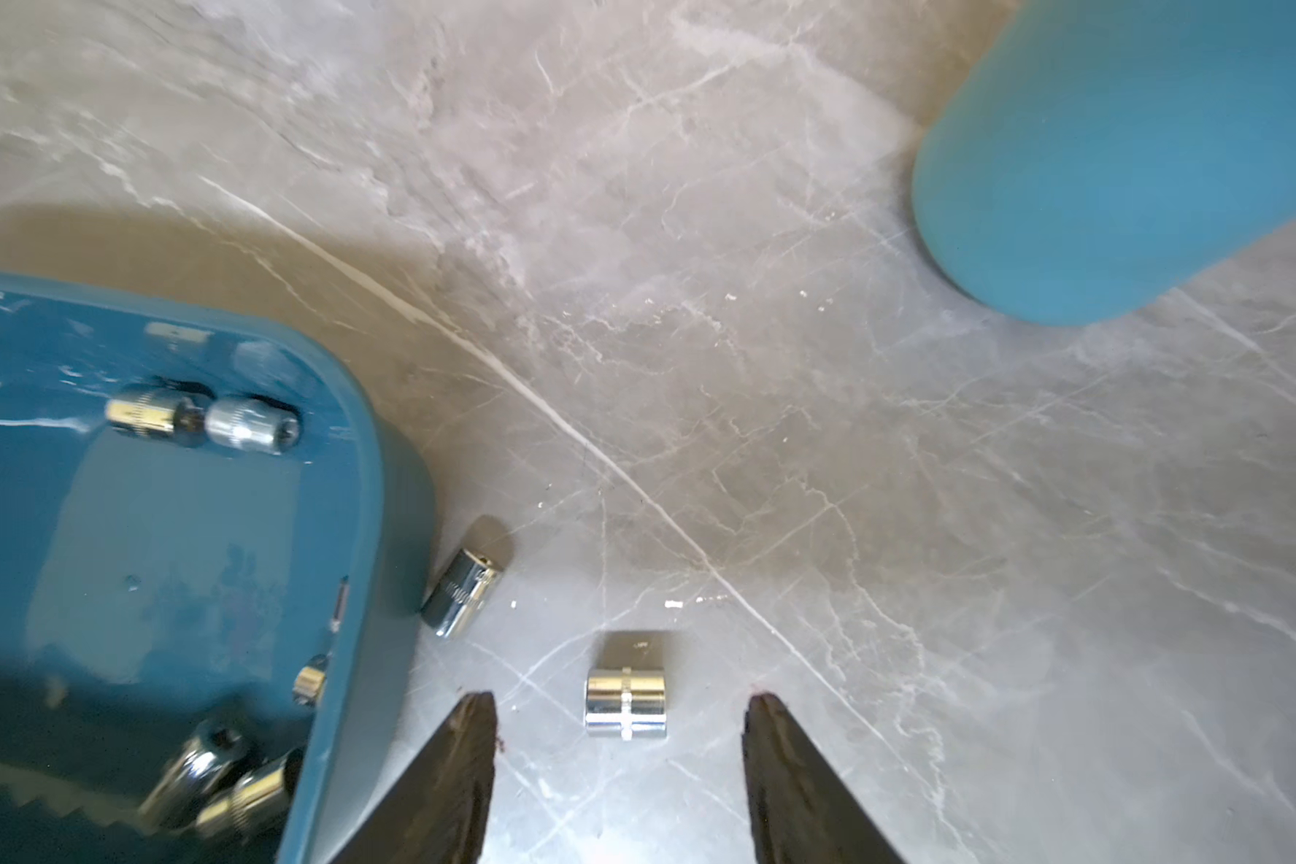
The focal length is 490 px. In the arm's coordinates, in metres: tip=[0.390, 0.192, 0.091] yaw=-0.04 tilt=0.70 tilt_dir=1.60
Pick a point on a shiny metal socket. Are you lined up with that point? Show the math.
Shiny metal socket: pixel (627, 697)
Going straight down, the gripper lands at: (620, 651)
Gap right in the picture ≈ 0.002 m
Gap up in the picture ≈ -0.011 m
Picture right, in the arm's axes = (cos(yaw), sin(yaw)) = (cos(-0.04), sin(-0.04)) = (0.999, -0.040)
Picture up, in the arm's axes = (-sin(yaw), cos(yaw)) = (0.040, 0.999)
Move = gap right · picture right + gap up · picture up = 0.002 · (0.999, -0.040) + (-0.011) · (0.040, 0.999) = (0.002, -0.011) m
Goal = tip + move = (0.390, 0.192) + (0.002, -0.011) = (0.392, 0.181) m
Distance to move = √(0.002² + (-0.011)²) = 0.011 m
Lined up (within 0.02 m)? 0.011 < 0.02, so yes
